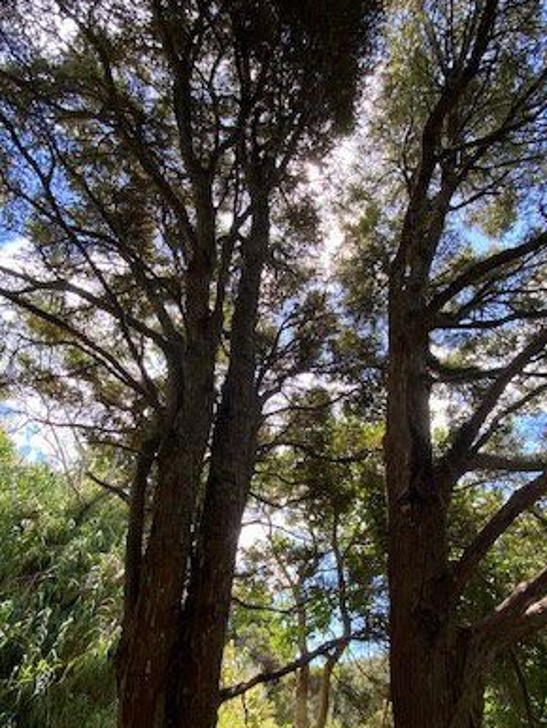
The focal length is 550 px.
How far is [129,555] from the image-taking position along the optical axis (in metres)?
2.36

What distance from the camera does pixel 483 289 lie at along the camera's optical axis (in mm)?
3781

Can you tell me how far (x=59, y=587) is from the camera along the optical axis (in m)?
4.76

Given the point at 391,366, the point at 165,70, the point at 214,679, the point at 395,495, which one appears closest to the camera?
the point at 214,679

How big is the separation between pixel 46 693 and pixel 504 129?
16.2ft

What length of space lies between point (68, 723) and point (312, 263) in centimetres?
422

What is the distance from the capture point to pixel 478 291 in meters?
4.21

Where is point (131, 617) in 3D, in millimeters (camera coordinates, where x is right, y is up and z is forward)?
(-595, -1067, 2195)

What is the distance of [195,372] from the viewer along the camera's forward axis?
9.58 feet

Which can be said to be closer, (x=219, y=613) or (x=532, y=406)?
(x=219, y=613)

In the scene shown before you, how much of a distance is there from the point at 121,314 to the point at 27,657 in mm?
2896

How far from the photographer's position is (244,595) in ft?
16.6

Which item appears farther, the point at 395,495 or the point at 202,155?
the point at 202,155

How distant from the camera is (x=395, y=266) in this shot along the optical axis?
3722 mm

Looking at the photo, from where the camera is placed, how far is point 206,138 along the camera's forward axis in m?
4.21

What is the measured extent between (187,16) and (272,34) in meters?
0.52

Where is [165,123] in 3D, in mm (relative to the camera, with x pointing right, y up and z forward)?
(-715, 1566, 4046)

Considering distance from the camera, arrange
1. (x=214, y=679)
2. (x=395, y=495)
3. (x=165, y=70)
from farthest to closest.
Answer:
(x=165, y=70) > (x=395, y=495) > (x=214, y=679)

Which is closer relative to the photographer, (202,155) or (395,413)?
(395,413)

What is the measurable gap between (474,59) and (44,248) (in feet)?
9.72

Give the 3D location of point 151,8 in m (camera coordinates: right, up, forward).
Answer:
(-0.69, 2.02, 3.61)

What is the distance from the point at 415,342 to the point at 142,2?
8.63 feet

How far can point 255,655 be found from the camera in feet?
20.5
